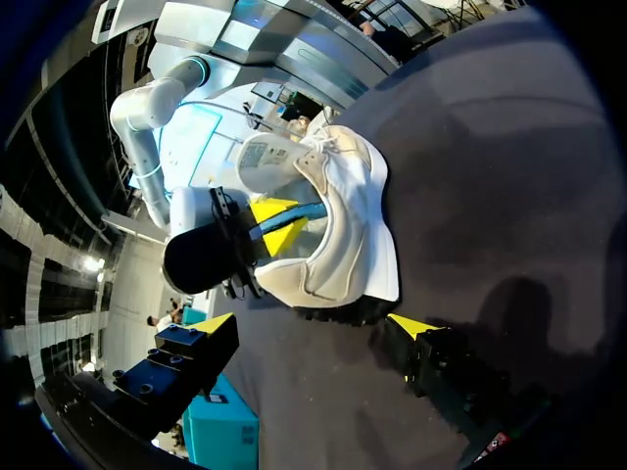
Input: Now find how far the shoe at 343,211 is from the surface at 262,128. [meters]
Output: About 3.154 meters, straight-line.
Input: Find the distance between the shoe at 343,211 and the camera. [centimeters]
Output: The shoe at 343,211 sits about 16.9 centimeters away.
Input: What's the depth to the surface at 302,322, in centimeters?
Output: 28.8 centimeters, roughly.
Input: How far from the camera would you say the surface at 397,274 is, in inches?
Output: About 7.1 inches from the camera.
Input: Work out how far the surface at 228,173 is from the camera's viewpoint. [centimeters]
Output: That's 322.9 centimeters.
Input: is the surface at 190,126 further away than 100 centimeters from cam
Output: yes
